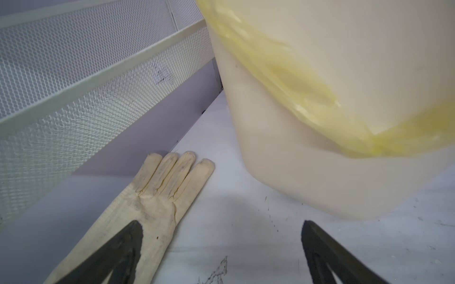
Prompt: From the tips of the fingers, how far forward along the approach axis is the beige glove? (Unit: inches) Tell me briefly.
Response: 4.8 in forward.

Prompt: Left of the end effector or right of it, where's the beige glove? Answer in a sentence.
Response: That's left.

